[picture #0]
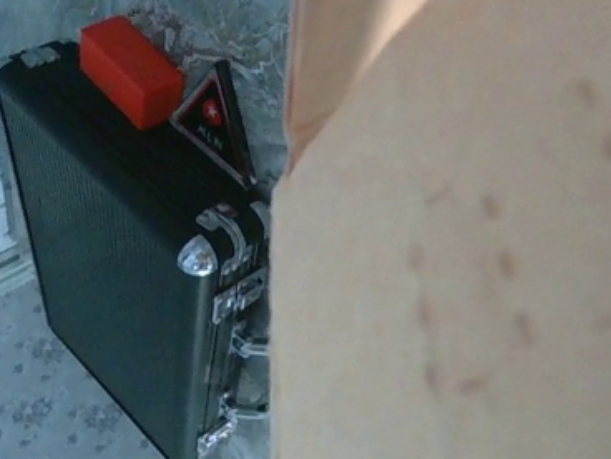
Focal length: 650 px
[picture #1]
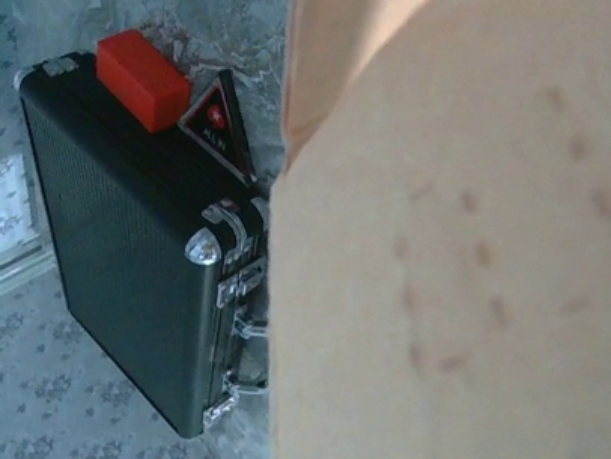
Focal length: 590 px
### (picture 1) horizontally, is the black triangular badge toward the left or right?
left

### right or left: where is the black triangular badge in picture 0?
left

